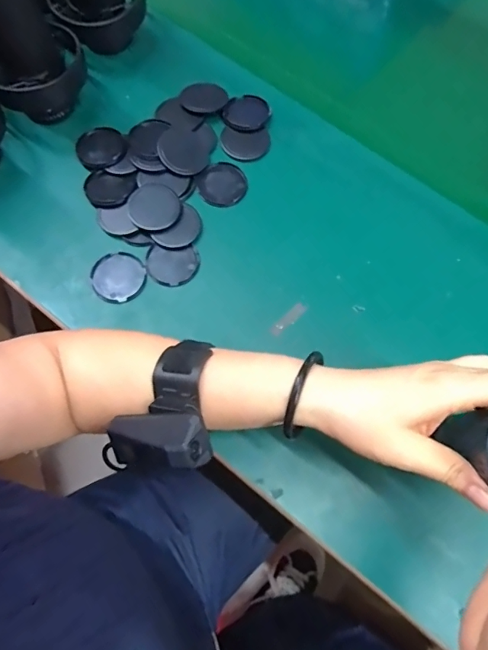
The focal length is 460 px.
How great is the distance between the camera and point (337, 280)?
1.461 ft

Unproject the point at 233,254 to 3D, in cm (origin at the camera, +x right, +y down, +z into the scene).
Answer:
(-1.1, -6.9, 44.8)

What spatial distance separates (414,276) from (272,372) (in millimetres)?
226

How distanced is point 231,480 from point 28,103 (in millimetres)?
452

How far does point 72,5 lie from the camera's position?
0.480m

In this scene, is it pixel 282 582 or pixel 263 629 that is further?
pixel 282 582

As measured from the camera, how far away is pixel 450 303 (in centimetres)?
44.2

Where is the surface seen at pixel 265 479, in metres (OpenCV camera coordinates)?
(0.018, 0.128, 0.383)

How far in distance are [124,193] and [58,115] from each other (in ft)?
0.402

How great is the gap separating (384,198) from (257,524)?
1.292 feet

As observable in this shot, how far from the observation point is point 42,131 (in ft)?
1.623

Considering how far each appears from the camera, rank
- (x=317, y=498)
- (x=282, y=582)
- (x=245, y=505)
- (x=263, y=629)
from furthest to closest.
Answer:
(x=282, y=582) → (x=263, y=629) → (x=245, y=505) → (x=317, y=498)

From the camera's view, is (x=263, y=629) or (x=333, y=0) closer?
(x=263, y=629)

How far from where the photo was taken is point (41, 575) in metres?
0.220

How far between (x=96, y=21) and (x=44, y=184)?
0.176m

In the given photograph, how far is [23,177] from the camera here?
46.7 cm

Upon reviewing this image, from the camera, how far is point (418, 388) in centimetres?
26.7

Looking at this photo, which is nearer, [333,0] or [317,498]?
[317,498]

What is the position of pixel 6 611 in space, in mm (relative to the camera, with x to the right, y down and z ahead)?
(-103, 124, 200)

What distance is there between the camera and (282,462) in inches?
15.19

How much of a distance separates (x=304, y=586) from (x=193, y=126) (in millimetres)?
898

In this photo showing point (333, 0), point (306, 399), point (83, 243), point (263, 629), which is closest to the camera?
point (306, 399)

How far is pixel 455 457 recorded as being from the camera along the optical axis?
26.7 centimetres
